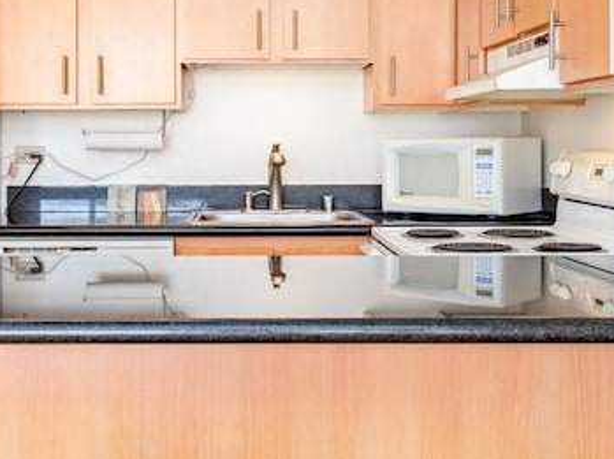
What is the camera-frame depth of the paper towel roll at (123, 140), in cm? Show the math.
Edge pixels: (83, 140), (164, 141)
Real size across the line of sight ≈ 34.1 cm
Apparent size = √((164 - 83)² + (141 - 140)²) = 81 px
Focal length ≈ 740 px
Depth = focal length × real size / apparent size = 740 × 34.1 / 81 = 311.5 cm
